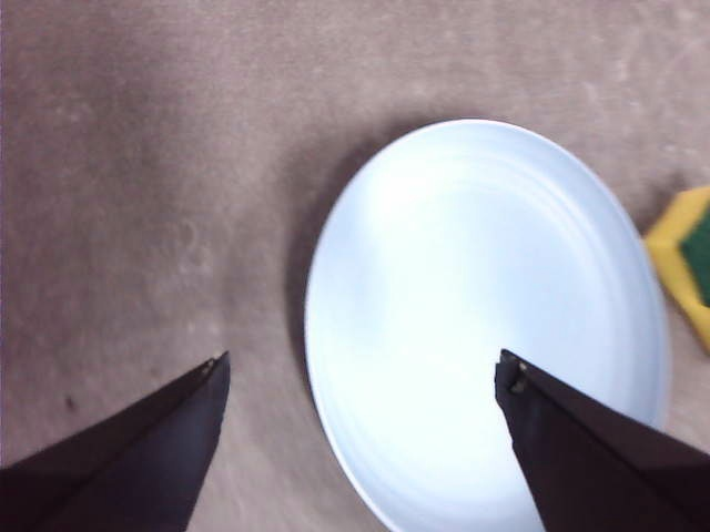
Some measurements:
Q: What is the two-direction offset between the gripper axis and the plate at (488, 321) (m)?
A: Shift 0.063m right and 0.046m down.
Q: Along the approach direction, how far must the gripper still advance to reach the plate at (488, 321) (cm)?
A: Roughly 12.8cm.
